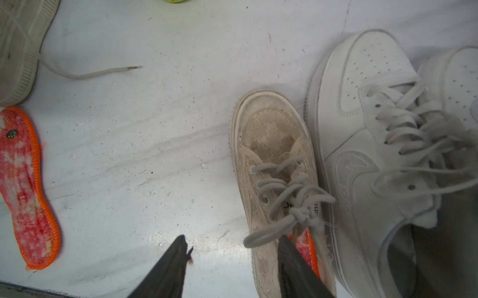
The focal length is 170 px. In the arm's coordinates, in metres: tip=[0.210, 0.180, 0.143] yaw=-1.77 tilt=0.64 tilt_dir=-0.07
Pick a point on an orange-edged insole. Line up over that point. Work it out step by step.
Orange-edged insole: pixel (35, 226)
Going straight down, the gripper lands at: (243, 207)
Error right in the picture ≈ -0.293 m
Error up in the picture ≈ -0.028 m
Picture right, in the arm's axes = (cos(yaw), sin(yaw)) = (cos(-1.77), sin(-1.77)) = (-0.198, -0.980)
Picture up, in the arm's axes = (-sin(yaw), cos(yaw)) = (0.980, -0.198)
Move = error right × picture right + error up × picture up = -0.293 × (-0.198, -0.980) + (-0.028) × (0.980, -0.198) = (0.031, 0.293) m
Goal = tip + move = (0.210, 0.180) + (0.031, 0.293) = (0.241, 0.473) m
Distance to move = √(0.031² + 0.293²) = 0.295 m
Lined up before moving (within 0.02 m)? 0.295 ≥ 0.02, so no
